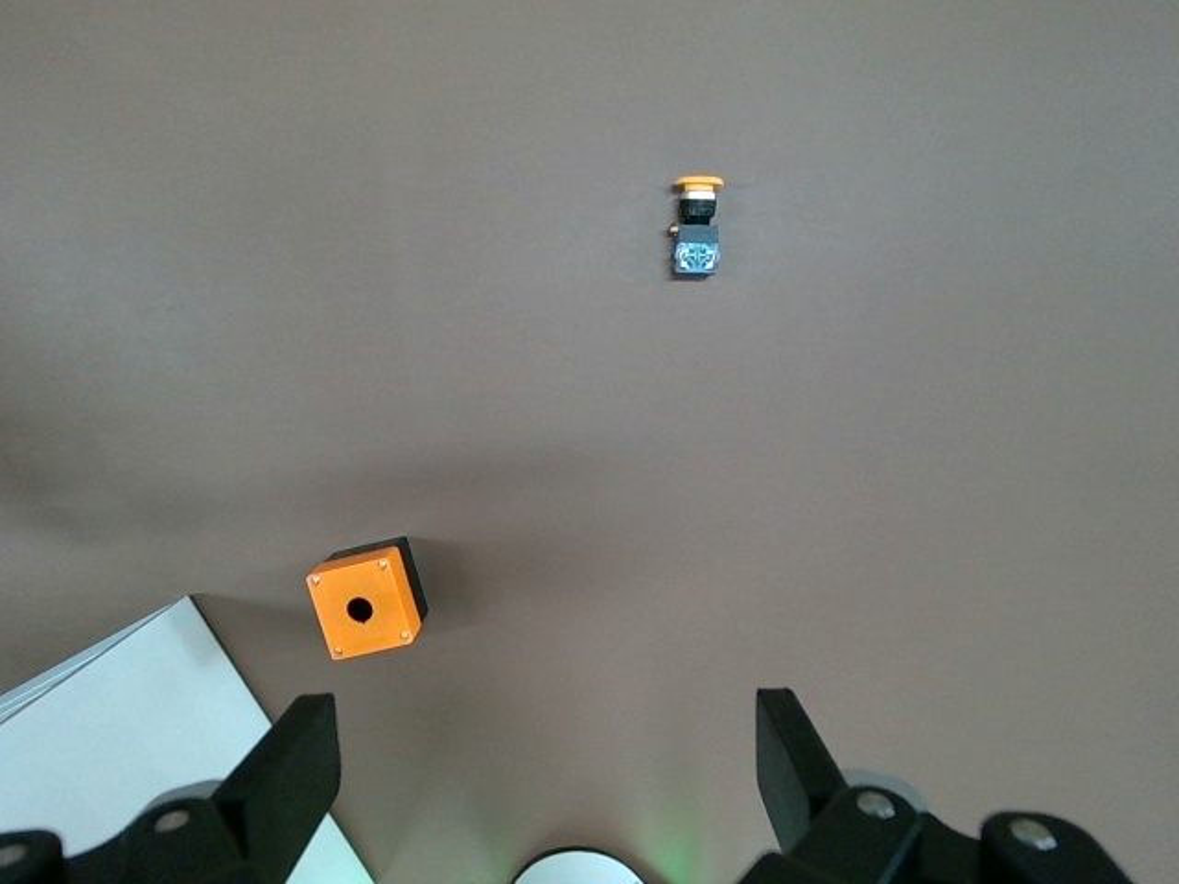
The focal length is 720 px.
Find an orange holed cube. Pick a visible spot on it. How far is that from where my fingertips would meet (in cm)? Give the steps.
Where the fingertips would meet: at (546, 704), depth ≈ 16.4 cm
Orange holed cube: at (365, 590), depth ≈ 58.9 cm
Ahead = object depth - fingertip depth = 58.9 - 16.4 = 42.5 cm
Right of the fingertips ≈ -17.8 cm
Down from the fingertips ≈ 6.1 cm
Total distance = √(ahead² + right² + down²) = √(42.5² + (-17.8)² + 6.1²) = 46.5 cm
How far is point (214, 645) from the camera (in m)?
0.651
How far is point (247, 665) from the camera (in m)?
0.666
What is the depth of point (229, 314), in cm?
61.4
